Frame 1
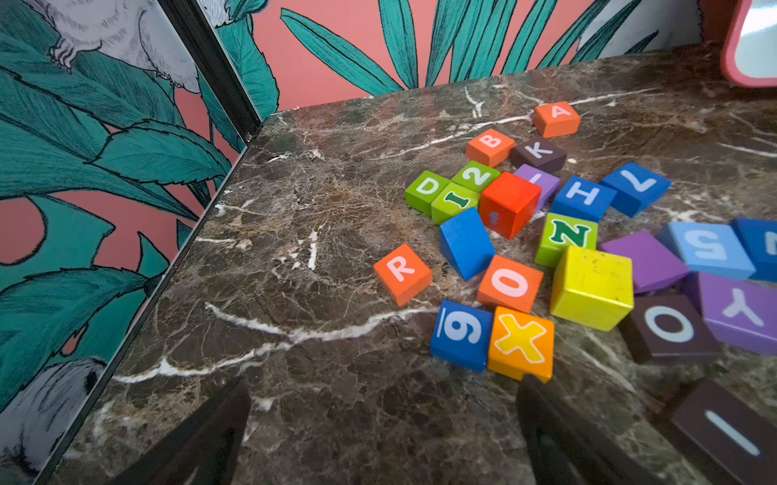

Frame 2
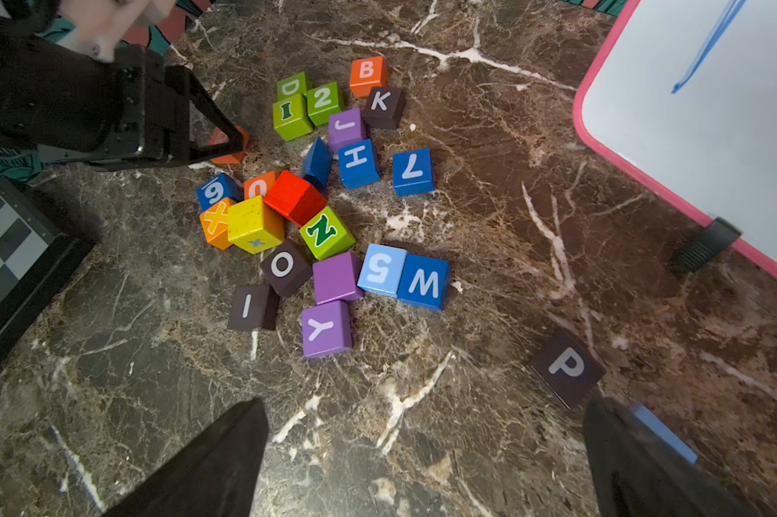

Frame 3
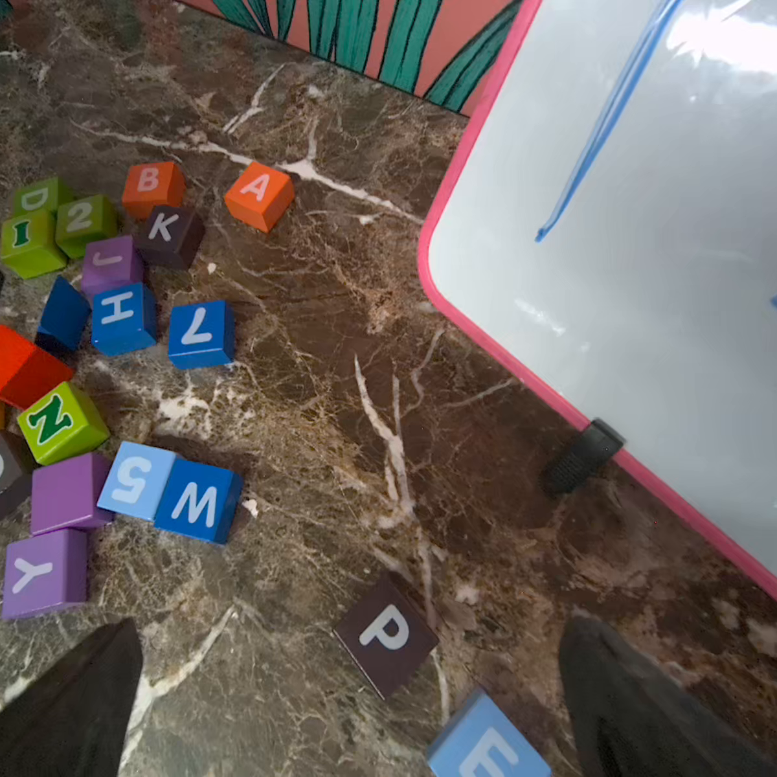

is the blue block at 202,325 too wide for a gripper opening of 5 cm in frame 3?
nope
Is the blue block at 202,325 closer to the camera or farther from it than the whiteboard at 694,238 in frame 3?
farther
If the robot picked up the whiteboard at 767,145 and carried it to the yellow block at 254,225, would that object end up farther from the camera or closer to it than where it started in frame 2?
farther
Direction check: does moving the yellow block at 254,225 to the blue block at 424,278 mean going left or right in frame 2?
right
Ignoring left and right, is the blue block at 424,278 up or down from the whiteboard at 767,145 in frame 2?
down
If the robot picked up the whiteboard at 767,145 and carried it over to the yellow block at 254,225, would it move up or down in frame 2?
down
